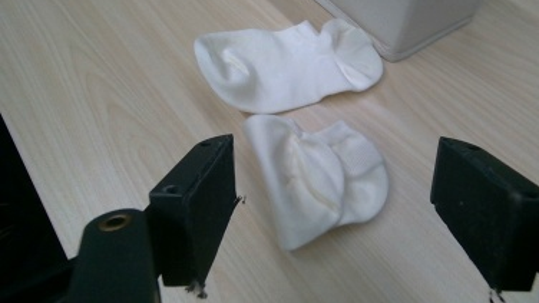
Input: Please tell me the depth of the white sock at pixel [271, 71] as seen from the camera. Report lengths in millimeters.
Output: 262 millimeters from the camera.
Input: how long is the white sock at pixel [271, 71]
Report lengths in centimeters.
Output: Roughly 14.4 centimeters at its longest.
